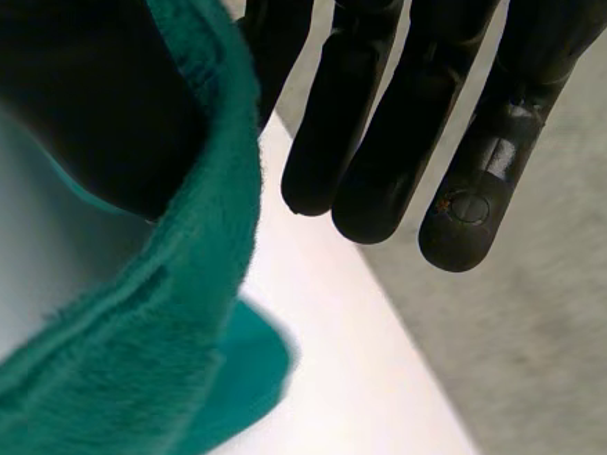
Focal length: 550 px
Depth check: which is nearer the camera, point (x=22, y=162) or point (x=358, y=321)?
Point (x=22, y=162).

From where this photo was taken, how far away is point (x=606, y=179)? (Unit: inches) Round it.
Approx. 23 in.

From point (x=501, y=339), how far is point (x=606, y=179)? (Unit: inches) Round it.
Approx. 9 in.

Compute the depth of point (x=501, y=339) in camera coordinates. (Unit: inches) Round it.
Approx. 26 in.

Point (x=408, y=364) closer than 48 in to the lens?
Yes.

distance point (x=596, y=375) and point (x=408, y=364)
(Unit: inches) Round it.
Approx. 8 in.

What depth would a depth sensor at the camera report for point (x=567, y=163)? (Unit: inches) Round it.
Approx. 24 in.

